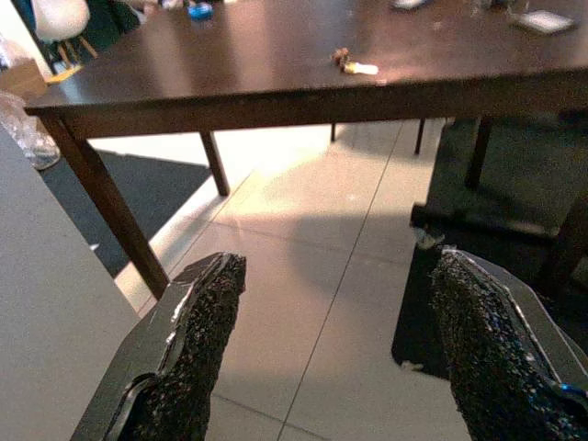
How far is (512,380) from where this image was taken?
6.9 cm

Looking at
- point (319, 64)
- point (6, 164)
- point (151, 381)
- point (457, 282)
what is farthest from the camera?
point (319, 64)

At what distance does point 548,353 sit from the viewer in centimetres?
6.7

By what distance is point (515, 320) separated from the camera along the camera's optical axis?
7.5cm

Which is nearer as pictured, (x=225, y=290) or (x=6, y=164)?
(x=225, y=290)

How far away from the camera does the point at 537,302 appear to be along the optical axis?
0.254ft

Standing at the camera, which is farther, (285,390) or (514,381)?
(285,390)

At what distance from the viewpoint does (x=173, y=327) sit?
74 millimetres

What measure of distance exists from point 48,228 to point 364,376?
2.275 feet

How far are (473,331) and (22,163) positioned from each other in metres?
0.590

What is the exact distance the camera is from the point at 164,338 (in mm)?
72

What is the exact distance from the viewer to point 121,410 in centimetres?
6.1

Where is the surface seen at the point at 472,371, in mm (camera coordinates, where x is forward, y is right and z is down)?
(84, 40, 34)

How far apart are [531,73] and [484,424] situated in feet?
1.747

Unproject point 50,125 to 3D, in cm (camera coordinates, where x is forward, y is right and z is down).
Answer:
(64.4, -42.9, -16.4)

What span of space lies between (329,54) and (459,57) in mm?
204

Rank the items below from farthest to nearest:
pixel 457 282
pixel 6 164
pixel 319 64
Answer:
pixel 319 64
pixel 6 164
pixel 457 282

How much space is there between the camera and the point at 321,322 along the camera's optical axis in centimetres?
96.5

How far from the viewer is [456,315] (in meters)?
0.095

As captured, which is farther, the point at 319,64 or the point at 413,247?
the point at 413,247

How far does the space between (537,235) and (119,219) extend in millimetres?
1065

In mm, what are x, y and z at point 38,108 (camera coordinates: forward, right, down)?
(623, -437, -187)

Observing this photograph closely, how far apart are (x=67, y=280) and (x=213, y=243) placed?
68.2 cm
